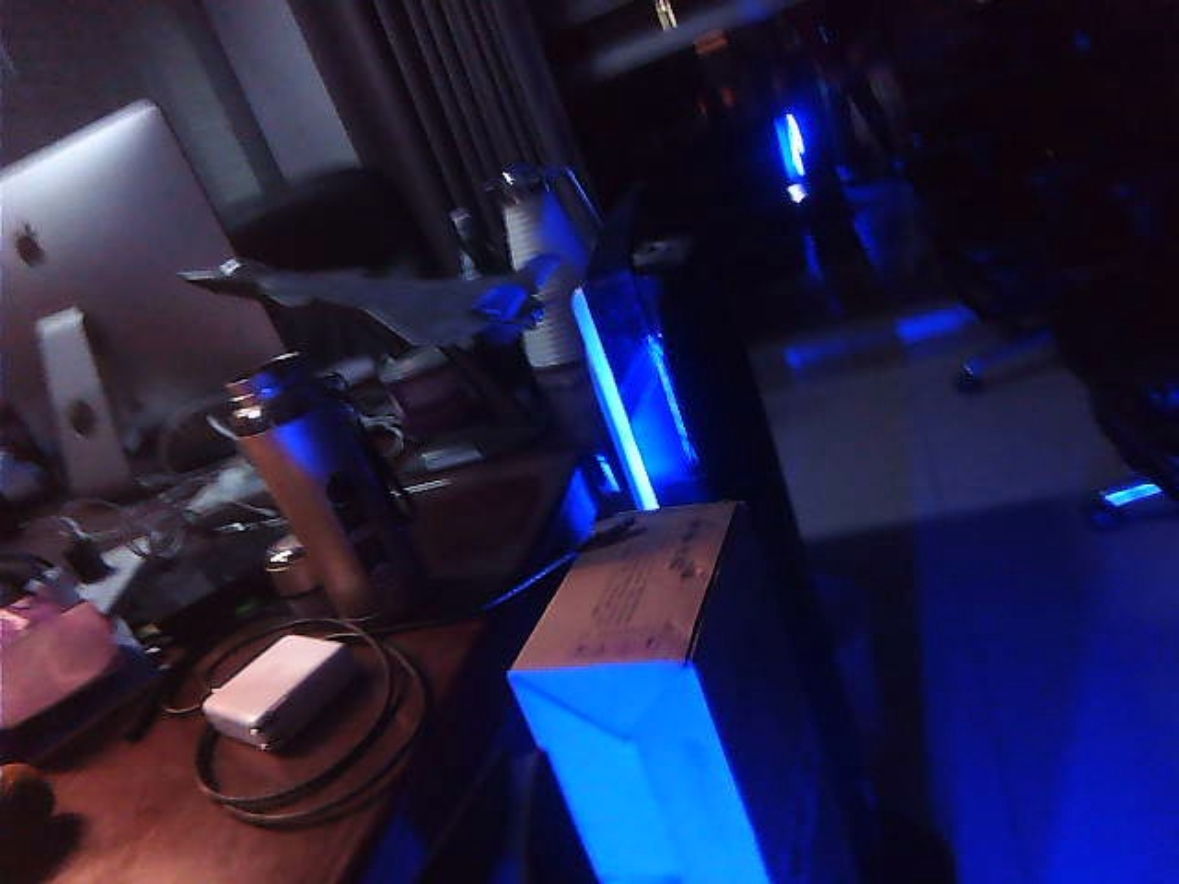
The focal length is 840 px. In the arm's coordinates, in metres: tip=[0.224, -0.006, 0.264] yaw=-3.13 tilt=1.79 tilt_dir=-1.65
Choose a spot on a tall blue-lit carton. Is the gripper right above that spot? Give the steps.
Tall blue-lit carton: pixel (653, 673)
Spot straight below the gripper: below the picture
Gap right in the picture ~ -0.035 m
Gap up in the picture ~ 0.307 m
Picture right, in the arm's axes = (cos(yaw), sin(yaw)) = (cos(-3.13), sin(-3.13)) = (-1.000, -0.012)
Picture up, in the arm's axes = (-sin(yaw), cos(yaw)) = (0.012, -1.000)
Move = gap right * picture right + gap up * picture up = -0.035 * (-1.000, -0.012) + 0.307 * (0.012, -1.000) = (0.039, -0.307) m
Target = tip + move = (0.224, -0.006) + (0.039, -0.307) = (0.263, -0.313) m
Distance to move = sqrt(0.039**2 + (-0.307)**2) = 0.309 m
Lined up (within 0.02 m)? 0.309 >= 0.02, so no
